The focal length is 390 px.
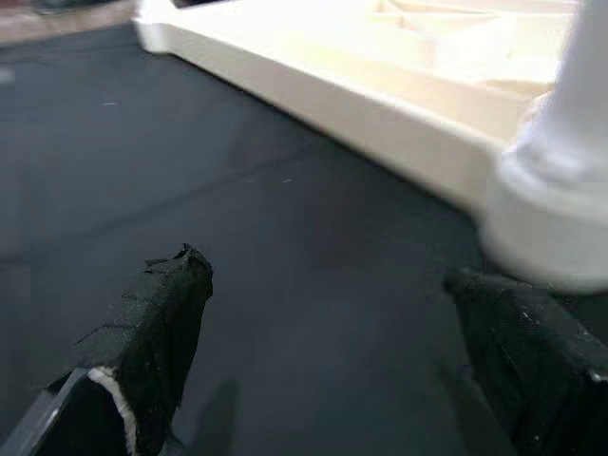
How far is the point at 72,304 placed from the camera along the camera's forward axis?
0.478 feet

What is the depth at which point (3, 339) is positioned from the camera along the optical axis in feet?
0.444

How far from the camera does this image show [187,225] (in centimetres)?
17.7

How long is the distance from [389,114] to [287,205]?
0.213 ft

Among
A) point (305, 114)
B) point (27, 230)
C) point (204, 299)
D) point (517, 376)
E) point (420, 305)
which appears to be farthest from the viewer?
point (305, 114)

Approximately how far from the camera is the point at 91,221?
0.185 meters

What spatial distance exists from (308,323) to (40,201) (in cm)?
16.3

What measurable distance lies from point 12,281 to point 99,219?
0.141ft

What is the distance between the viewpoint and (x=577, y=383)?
0.060 metres

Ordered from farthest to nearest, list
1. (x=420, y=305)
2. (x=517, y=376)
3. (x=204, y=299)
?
(x=420, y=305), (x=204, y=299), (x=517, y=376)

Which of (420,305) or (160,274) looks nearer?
(160,274)

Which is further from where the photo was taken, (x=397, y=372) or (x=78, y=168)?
(x=78, y=168)

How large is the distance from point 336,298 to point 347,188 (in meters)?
0.066

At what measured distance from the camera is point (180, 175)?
209mm

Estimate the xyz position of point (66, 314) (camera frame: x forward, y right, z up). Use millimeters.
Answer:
(142, -89, -33)

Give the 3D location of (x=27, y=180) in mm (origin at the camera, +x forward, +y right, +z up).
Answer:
(218, -159, 26)

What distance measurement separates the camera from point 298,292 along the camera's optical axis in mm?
140

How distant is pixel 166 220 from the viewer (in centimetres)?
18.1

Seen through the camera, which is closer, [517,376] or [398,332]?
[517,376]

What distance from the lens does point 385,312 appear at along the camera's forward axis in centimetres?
12.9

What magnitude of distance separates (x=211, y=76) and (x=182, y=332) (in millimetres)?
282

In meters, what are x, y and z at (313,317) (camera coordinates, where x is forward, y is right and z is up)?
(0.131, 0.002, -0.031)

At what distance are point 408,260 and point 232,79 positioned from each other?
0.711 feet
